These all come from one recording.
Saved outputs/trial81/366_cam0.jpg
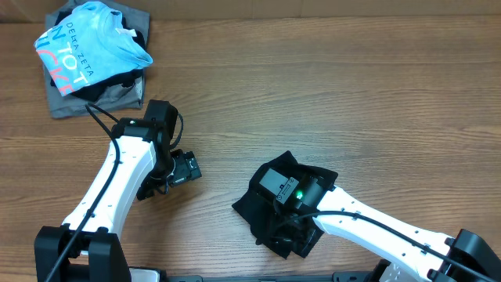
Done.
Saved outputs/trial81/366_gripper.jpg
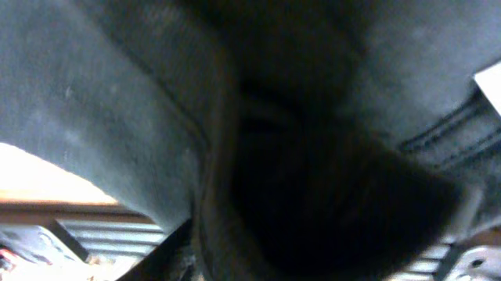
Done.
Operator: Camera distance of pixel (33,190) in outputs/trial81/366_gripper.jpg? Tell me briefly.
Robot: Maybe 22.4 centimeters.
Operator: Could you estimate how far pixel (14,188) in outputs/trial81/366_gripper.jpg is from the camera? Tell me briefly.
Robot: Roughly 22.6 centimeters from the viewpoint.
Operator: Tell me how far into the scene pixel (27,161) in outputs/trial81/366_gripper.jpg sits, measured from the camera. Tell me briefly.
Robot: Roughly 20.0 centimeters from the viewpoint.
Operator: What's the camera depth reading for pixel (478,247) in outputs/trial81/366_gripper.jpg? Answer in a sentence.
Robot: The depth is 16.8 centimeters.
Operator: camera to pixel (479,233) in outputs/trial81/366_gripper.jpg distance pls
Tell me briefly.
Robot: Around 16.1 centimeters.
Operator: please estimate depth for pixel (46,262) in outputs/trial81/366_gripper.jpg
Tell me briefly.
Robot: Maybe 23.4 centimeters.
